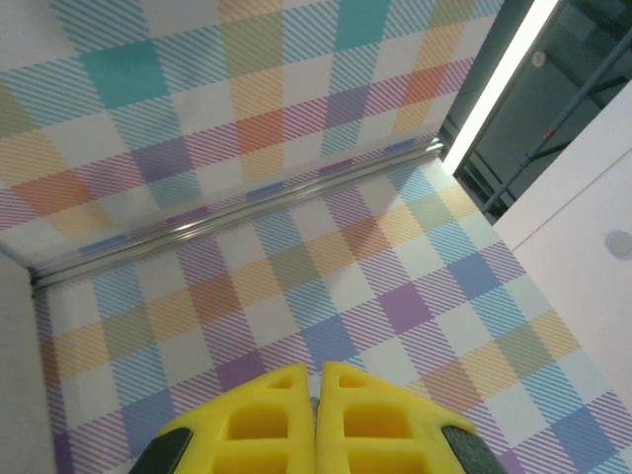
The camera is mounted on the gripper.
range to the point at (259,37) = 53.9 cm
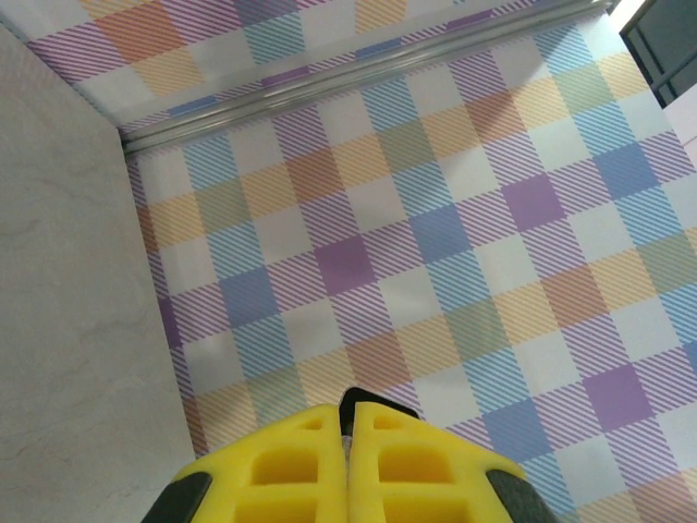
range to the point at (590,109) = 78.4 cm
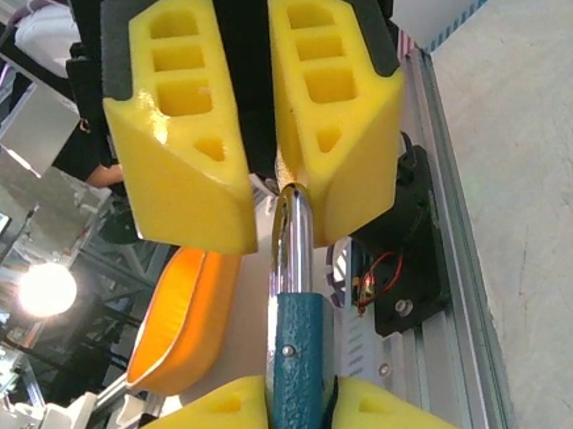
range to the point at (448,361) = 34.0 cm
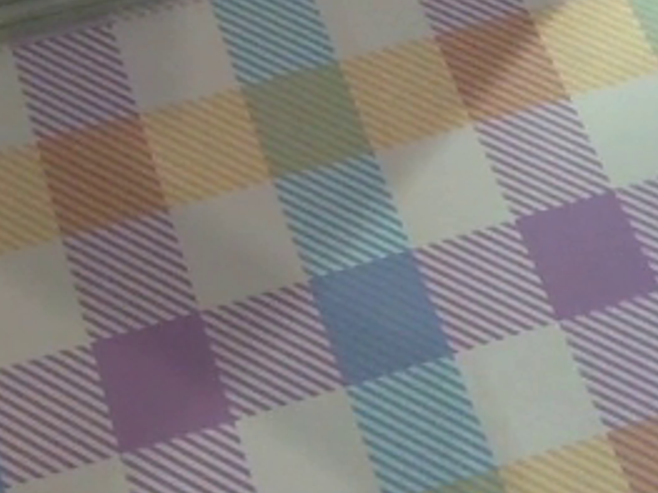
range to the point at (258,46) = 83.7 cm
